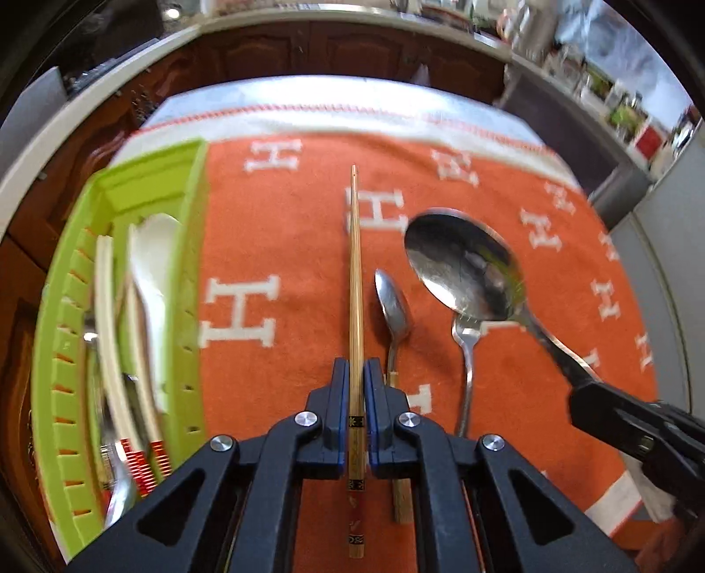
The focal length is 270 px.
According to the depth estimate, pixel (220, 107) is 10 inches from the camera.
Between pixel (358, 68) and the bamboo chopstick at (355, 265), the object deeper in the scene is pixel (358, 68).
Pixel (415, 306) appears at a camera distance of 7 inches.
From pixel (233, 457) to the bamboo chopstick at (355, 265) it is 4 inches.
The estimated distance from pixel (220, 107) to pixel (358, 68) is 27 inches.
